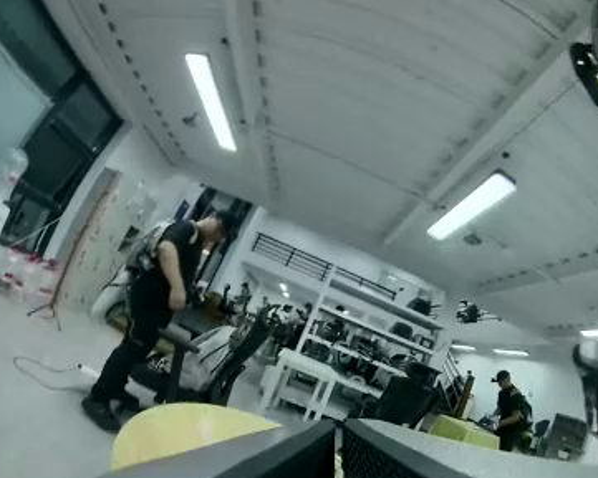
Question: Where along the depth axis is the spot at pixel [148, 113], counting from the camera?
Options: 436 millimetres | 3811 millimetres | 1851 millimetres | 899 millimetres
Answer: 3811 millimetres

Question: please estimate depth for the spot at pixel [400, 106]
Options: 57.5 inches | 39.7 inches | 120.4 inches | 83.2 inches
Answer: 83.2 inches

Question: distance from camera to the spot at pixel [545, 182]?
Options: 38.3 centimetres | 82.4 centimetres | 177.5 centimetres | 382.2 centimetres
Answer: 177.5 centimetres

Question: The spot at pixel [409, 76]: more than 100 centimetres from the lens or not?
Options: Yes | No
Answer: Yes

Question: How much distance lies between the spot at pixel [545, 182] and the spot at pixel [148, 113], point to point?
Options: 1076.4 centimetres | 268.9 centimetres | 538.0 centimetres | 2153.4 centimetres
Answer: 538.0 centimetres

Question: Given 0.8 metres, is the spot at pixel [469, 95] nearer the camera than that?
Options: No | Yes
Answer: No

